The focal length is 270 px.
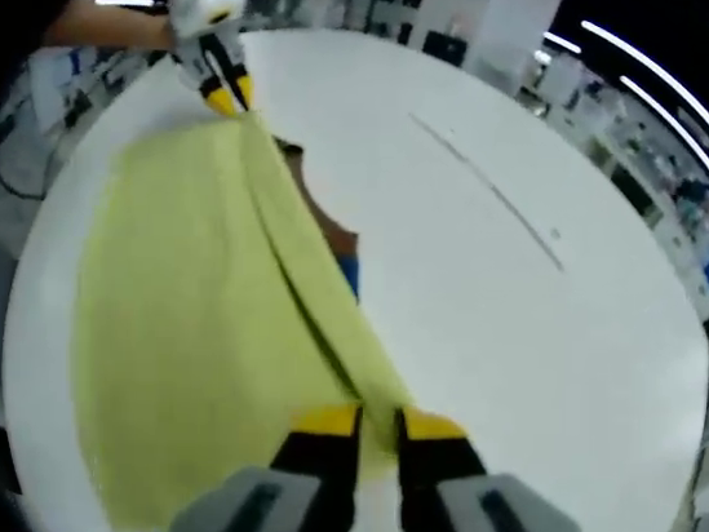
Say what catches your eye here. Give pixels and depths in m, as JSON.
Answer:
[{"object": "garment", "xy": [169, 323], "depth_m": 0.124}]

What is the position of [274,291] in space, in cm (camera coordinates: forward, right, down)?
(14.4, -4.4, 1.4)

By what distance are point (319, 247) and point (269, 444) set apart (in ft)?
0.367

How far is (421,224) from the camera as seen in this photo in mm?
208

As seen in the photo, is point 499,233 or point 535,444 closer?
point 535,444

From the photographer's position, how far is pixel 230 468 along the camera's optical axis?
0.280 feet

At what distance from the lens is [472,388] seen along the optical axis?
0.135m

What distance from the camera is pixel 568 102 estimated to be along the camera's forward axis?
1.306 m

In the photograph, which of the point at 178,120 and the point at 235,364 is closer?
the point at 235,364

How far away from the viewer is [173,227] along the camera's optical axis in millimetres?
159

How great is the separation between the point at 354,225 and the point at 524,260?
152 millimetres

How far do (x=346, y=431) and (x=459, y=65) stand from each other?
107.90 inches

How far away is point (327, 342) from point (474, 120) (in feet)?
1.537

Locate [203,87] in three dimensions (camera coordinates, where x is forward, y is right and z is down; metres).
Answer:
(0.228, -0.178, -0.208)

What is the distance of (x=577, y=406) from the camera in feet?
0.424

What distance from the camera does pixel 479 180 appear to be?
0.889ft

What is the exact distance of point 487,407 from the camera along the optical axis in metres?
0.128

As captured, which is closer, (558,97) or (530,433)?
(530,433)
